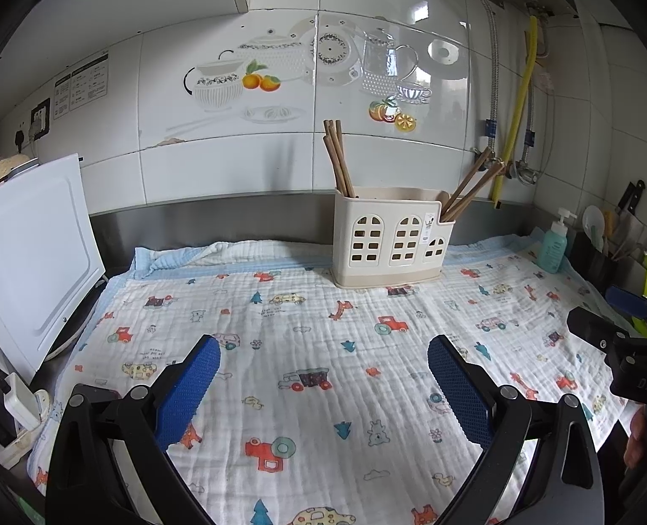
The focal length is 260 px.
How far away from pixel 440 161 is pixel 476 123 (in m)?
0.139

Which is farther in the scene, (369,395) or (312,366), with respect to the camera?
(312,366)

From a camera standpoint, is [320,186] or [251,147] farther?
[320,186]

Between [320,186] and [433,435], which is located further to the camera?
[320,186]

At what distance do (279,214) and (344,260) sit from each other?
0.157 metres

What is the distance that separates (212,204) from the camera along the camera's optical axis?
0.421m

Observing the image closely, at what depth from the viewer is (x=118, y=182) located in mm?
375

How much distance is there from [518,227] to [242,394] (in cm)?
76.2

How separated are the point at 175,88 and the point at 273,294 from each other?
401 mm

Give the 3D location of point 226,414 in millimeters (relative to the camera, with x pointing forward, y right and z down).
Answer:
(203, -91, 143)

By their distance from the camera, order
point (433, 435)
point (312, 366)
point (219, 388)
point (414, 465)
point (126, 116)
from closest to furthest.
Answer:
1. point (414, 465)
2. point (433, 435)
3. point (219, 388)
4. point (312, 366)
5. point (126, 116)

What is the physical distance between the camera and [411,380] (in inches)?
9.75

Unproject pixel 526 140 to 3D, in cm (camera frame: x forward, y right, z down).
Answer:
(43.8, 49.7, -30.0)

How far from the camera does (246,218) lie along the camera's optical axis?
0.444 metres

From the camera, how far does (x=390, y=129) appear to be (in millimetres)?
434

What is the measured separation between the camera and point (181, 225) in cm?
42.7

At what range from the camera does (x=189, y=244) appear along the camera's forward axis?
1.462 feet

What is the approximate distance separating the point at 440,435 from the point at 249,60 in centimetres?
57.6

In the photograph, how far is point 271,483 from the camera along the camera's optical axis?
0.488 ft

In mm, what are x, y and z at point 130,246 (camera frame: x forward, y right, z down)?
(419, -392, -34)

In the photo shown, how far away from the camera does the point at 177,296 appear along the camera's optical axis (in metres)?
0.351

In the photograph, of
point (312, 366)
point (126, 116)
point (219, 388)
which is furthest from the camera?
point (126, 116)

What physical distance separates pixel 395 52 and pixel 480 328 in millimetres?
499
